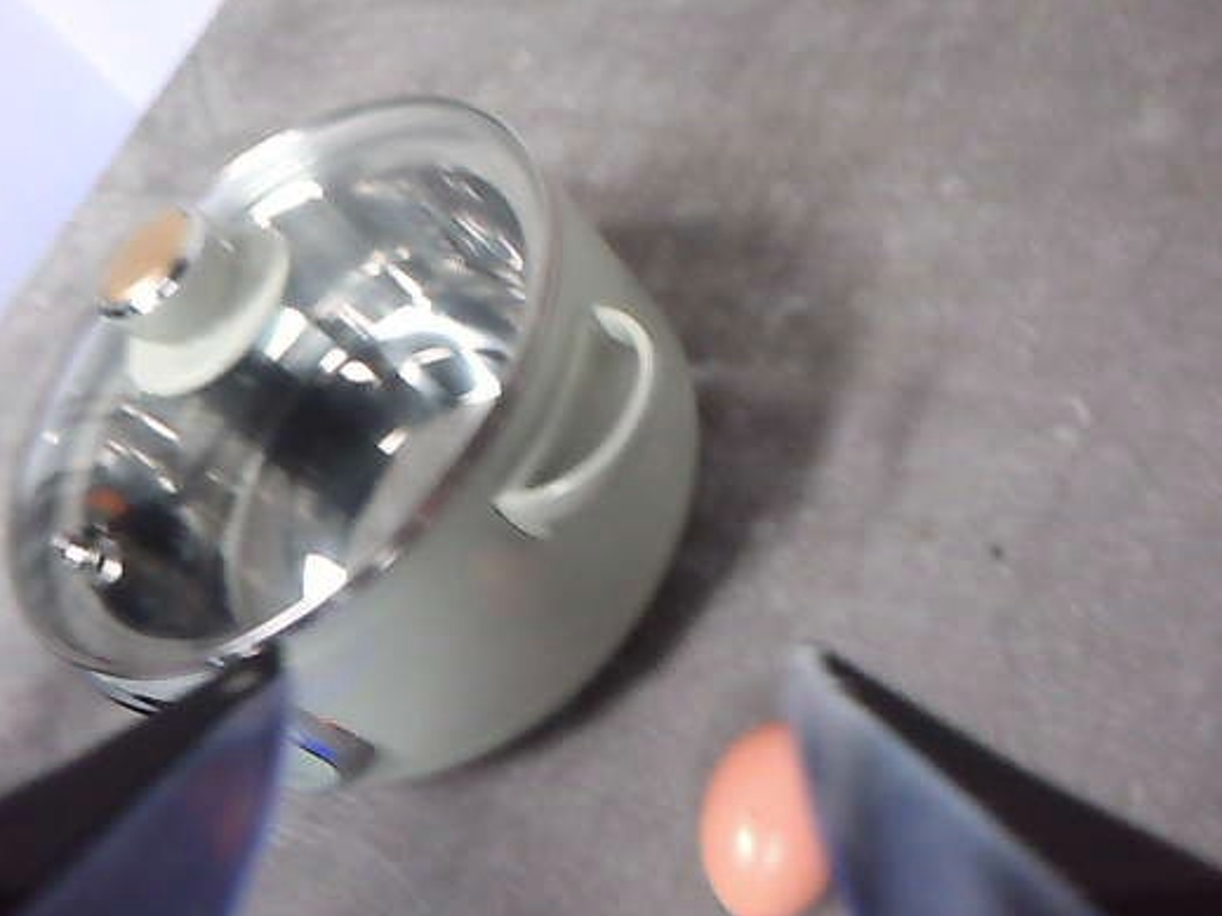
the pot real width - 221 mm
deeper object, the lid vs the brown egg - the lid
